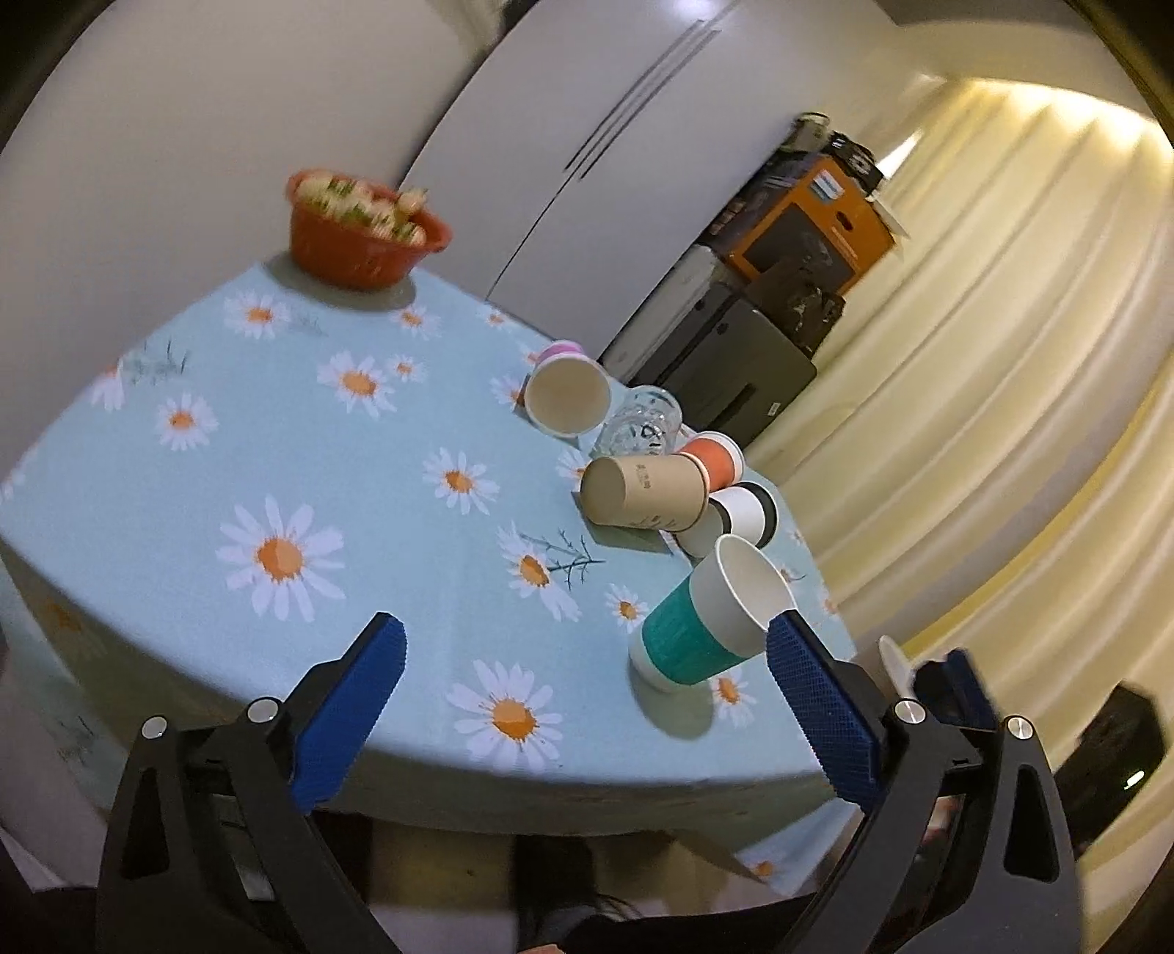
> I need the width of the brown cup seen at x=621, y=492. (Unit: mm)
55 millimeters
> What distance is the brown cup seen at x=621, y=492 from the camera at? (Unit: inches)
12.7 inches
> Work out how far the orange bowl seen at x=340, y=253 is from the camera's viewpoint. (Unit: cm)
30.6 centimeters
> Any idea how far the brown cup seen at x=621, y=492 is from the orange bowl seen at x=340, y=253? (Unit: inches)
12.3 inches
